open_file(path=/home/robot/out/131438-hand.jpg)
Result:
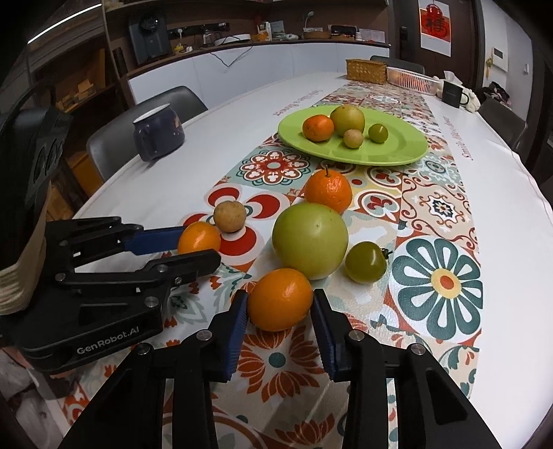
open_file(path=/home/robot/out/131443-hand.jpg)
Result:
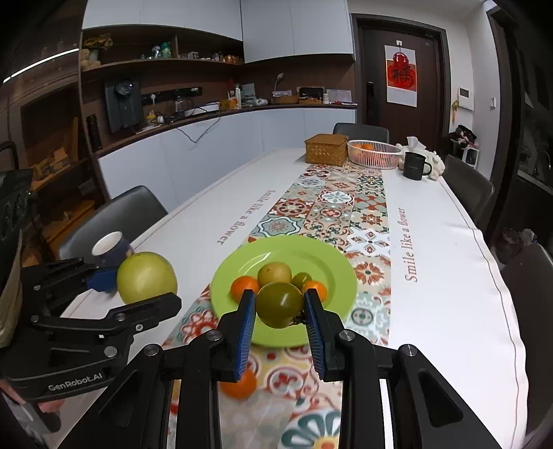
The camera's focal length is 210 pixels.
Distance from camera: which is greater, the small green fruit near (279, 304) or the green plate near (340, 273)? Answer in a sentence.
From the camera's viewpoint, the farther of the small green fruit near (279, 304) and the green plate near (340, 273) is the green plate.

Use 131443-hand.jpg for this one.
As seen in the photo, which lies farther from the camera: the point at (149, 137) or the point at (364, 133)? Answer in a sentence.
Of the pair the point at (149, 137) and the point at (364, 133), the one farther out is the point at (364, 133).

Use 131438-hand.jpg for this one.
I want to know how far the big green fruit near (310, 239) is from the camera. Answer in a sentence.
The distance between the camera and the big green fruit near (310, 239) comes out to 117 mm.

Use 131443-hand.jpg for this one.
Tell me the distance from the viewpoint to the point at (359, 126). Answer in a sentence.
In camera coordinates, the point at (359, 126) has a depth of 1145 mm.

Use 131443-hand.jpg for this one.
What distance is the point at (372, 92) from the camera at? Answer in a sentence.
The distance between the lens and the point at (372, 92) is 1660 mm.

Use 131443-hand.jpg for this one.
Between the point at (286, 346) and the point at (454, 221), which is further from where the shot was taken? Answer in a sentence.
From the camera's viewpoint, the farther of the point at (454, 221) and the point at (286, 346) is the point at (454, 221).

